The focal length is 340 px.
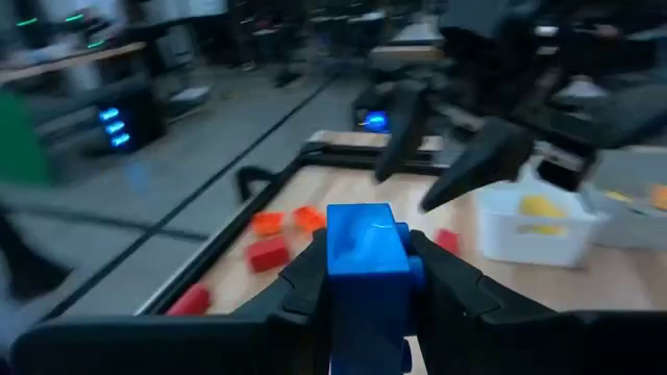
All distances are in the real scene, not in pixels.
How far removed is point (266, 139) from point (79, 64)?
1.792 m

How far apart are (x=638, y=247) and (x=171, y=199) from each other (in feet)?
8.206

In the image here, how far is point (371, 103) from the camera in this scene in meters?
2.229

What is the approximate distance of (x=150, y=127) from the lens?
11.260 ft

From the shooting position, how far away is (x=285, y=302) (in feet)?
0.205

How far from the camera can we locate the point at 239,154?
292.7cm

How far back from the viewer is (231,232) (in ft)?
1.753

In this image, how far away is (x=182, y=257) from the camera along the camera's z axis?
1.838 meters

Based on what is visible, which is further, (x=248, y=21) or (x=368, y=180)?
(x=248, y=21)

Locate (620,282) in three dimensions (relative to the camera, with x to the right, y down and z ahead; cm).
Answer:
(33.9, 11.0, 39.8)

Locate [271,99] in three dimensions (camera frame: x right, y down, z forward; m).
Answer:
(-0.815, -1.145, 4.223)

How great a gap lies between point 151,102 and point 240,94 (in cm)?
136.4

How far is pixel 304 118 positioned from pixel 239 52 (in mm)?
2350

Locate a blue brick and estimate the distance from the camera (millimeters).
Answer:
(366,248), 85 millimeters

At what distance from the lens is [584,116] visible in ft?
0.660

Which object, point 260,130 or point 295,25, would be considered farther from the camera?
point 295,25

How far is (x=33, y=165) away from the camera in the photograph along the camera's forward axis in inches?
107.71

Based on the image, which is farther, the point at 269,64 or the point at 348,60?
the point at 269,64
